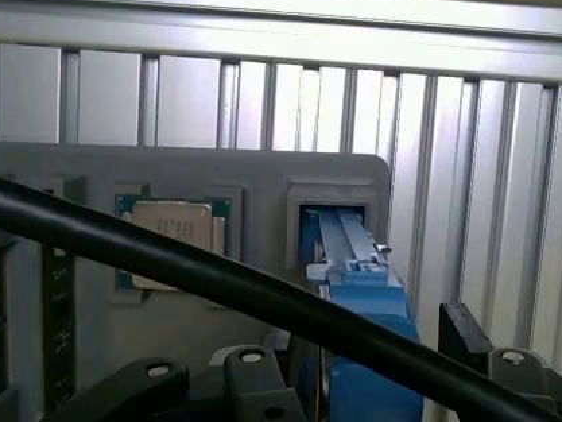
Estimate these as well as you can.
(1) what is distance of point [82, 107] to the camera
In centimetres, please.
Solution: 27.0
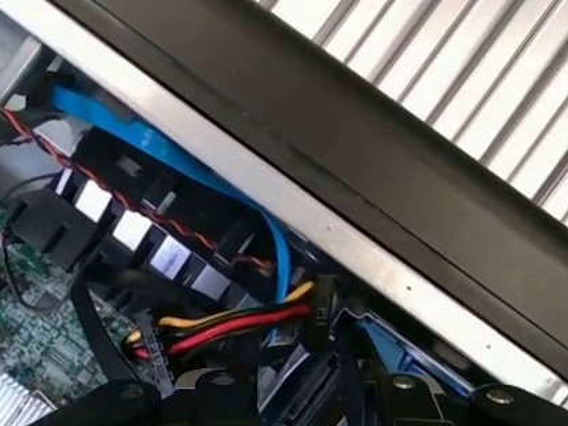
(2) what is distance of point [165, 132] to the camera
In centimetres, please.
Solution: 15.6
